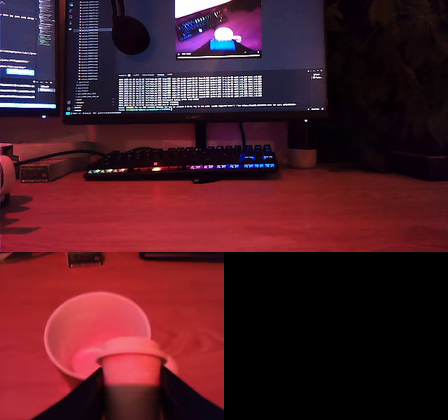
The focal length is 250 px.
### Quick one: depth of pixel 77,340?
[a] 243 mm
[b] 492 mm
a

### Quick one: depth of the white coffee cup @ 92,329?
[a] 242 mm
[b] 453 mm
a

### Quick one: depth of the coffee capsule @ 132,369?
[a] 107 mm
[b] 50 mm
a

